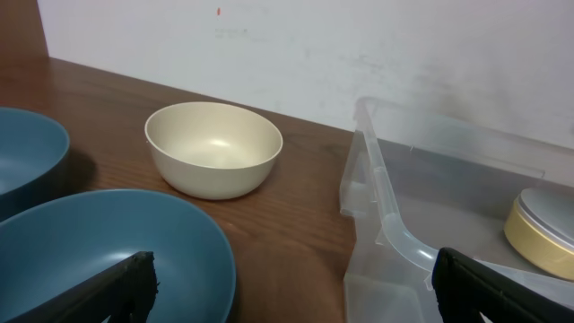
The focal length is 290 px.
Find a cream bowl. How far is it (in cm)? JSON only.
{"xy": [216, 144], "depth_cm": 43.8}
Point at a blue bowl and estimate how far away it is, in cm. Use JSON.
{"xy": [70, 237], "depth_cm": 24.1}
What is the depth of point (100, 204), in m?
0.251
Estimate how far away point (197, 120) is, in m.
0.423
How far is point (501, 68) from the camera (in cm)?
51.8
